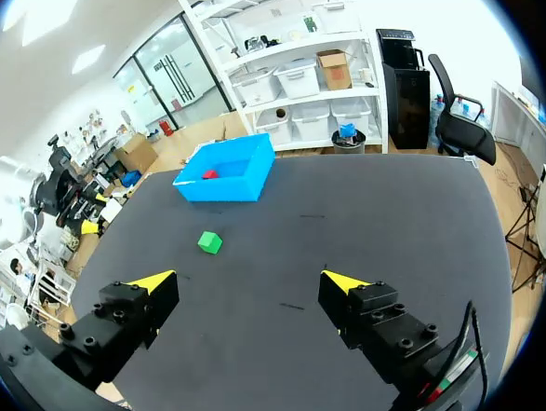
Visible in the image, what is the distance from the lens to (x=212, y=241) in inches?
13.67

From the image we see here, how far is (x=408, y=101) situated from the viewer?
107.4 cm

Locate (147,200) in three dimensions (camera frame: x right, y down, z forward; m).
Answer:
(-0.446, -0.017, 0.601)

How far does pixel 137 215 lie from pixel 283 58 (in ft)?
5.59

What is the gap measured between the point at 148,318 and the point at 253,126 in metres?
1.75

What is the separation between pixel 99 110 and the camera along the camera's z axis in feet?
9.70

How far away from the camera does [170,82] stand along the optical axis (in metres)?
3.04

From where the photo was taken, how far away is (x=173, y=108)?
3523mm

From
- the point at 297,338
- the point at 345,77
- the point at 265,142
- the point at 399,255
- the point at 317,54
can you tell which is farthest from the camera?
the point at 317,54

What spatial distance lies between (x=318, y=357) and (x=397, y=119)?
5.456 ft

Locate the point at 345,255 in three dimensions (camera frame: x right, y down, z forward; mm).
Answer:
(110, 75, 275)

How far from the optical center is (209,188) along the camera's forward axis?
0.42 metres

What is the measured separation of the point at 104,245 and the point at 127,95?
16.406 feet

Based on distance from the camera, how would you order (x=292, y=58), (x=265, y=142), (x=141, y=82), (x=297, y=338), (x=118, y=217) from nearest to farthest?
(x=297, y=338) → (x=265, y=142) → (x=118, y=217) → (x=292, y=58) → (x=141, y=82)

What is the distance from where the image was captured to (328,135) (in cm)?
145.6

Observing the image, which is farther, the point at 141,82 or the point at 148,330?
the point at 141,82

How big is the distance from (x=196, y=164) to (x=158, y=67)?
4088 mm

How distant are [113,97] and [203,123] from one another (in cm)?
286.8

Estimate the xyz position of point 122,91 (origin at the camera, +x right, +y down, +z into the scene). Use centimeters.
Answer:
(-376.8, -294.9, 327.7)

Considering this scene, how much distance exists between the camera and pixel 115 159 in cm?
321.9

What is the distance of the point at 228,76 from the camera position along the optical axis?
1.38 metres

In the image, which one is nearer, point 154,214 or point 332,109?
point 154,214

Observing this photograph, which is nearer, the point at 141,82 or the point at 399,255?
the point at 399,255
